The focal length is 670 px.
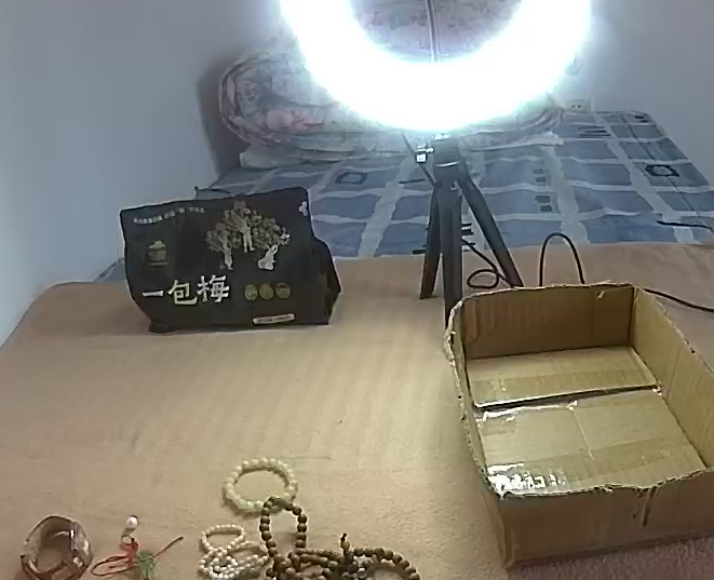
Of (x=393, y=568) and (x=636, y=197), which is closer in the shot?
(x=393, y=568)

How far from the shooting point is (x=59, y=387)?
2.242ft

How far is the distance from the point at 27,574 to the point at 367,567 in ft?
0.876

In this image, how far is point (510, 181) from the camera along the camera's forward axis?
44.07 inches

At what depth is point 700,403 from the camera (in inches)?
16.55

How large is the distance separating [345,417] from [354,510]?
0.372 ft

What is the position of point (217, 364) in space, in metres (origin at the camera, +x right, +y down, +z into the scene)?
(-0.143, 0.071, 0.666)

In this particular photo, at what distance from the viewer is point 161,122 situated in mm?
1240

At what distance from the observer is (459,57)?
21.88 inches

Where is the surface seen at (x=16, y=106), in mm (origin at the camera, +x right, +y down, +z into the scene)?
(-496, -270, 836)

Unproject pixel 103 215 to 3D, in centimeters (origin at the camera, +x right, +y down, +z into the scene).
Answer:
(-43.3, -13.4, 106.4)

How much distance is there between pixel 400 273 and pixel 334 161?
2.230ft

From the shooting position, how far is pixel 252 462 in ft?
1.660

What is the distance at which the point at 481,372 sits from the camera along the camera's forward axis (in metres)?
0.565

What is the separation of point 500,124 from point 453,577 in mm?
1127

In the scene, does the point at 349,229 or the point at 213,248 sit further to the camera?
the point at 349,229

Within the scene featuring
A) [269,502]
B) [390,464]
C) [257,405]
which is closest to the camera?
[269,502]

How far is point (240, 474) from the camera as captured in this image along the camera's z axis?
499 mm

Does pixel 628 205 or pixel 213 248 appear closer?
pixel 213 248

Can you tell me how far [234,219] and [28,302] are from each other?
39.8 centimetres

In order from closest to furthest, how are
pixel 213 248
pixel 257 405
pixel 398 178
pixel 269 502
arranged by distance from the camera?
pixel 269 502 → pixel 257 405 → pixel 213 248 → pixel 398 178

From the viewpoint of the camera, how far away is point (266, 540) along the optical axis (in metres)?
0.397

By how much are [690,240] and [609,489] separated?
60.4 centimetres
